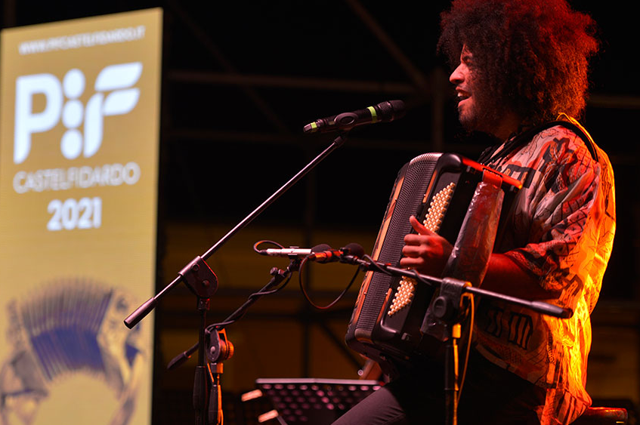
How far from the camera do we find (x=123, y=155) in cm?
938

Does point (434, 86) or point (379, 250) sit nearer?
point (379, 250)

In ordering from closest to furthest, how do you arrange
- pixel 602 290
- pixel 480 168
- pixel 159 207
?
1. pixel 480 168
2. pixel 159 207
3. pixel 602 290

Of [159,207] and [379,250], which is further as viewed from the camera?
[159,207]

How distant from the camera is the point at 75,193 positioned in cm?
959

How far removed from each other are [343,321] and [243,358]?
1.42 m

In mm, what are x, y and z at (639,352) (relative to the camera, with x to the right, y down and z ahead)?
(2311, 1011, 13306)

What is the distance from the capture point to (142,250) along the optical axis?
917 centimetres

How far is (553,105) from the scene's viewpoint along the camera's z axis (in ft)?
15.4

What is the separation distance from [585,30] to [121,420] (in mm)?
4612

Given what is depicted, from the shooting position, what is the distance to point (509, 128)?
4825mm

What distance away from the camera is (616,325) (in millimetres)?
12748

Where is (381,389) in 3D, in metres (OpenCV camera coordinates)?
(0.15, 0.44, 4.55)

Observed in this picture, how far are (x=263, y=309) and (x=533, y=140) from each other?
11218mm

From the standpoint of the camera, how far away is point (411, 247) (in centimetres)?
424

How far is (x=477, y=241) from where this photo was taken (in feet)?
13.8

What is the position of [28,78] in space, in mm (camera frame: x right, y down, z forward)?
(-1583, -726, 9953)

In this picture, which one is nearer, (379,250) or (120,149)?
(379,250)

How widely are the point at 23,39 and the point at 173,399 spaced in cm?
234

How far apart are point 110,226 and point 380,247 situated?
4.87 m

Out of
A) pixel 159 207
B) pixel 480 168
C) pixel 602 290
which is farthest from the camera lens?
pixel 602 290

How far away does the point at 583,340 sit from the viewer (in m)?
4.60

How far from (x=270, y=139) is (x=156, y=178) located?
4604 millimetres
